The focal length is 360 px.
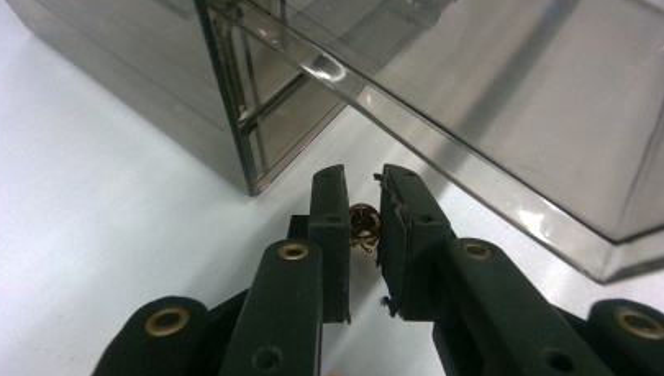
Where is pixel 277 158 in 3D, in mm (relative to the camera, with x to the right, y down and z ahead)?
(-18, -10, 122)

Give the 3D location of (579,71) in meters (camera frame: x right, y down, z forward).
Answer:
(0.117, -0.055, 0.167)

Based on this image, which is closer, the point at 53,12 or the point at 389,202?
the point at 389,202

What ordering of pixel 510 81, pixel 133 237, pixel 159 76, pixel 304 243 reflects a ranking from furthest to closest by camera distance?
pixel 510 81
pixel 133 237
pixel 159 76
pixel 304 243

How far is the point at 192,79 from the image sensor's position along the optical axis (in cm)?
8.3

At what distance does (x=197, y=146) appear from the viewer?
0.395 feet

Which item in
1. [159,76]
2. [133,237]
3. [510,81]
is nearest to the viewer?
[159,76]

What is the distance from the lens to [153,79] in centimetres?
10.0

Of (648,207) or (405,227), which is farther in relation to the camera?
(648,207)

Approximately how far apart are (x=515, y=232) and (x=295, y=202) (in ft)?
0.257

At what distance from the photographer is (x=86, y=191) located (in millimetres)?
123

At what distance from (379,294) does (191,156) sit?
0.274ft

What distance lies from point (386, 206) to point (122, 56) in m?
0.087

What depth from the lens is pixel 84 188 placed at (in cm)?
12.3

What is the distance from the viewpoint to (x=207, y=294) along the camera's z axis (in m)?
0.109

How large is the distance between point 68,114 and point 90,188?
0.037 metres

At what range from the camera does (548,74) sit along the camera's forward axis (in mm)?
164

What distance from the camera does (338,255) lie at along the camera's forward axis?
0.255 ft

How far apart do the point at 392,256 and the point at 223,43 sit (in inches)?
2.31

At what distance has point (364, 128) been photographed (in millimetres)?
143

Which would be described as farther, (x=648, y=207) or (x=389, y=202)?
(x=648, y=207)

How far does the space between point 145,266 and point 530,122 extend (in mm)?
157

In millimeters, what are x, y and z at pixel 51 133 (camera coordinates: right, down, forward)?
(-106, -21, 133)
